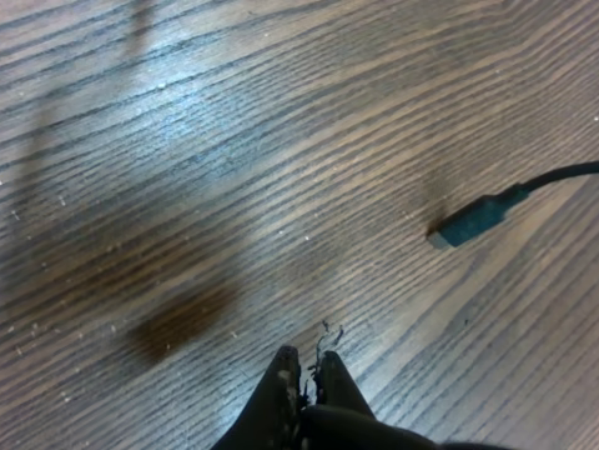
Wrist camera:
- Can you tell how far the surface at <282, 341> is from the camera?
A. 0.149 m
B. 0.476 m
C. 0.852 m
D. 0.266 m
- A
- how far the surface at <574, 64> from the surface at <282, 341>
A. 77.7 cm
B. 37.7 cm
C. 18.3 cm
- C
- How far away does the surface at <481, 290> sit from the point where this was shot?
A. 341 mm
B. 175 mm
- B
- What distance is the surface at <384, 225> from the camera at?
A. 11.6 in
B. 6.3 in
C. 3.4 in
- B
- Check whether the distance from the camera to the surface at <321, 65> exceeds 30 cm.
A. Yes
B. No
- B
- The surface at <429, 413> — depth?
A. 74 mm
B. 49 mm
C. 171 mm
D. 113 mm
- C
